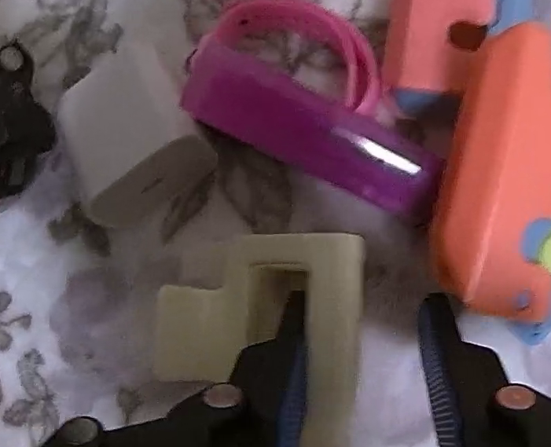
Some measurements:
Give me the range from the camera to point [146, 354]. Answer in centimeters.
Point [146, 354] appears at a camera distance of 14.4 cm.
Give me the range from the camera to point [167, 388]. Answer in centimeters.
Point [167, 388] appears at a camera distance of 14.0 cm.
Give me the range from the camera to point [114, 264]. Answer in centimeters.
Point [114, 264] appears at a camera distance of 15.4 cm.
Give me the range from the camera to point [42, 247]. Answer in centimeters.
Point [42, 247] appears at a camera distance of 16.3 cm.
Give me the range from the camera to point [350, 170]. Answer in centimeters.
Point [350, 170] appears at a camera distance of 12.1 cm.
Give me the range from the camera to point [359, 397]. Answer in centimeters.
Point [359, 397] appears at a camera distance of 12.6 cm.
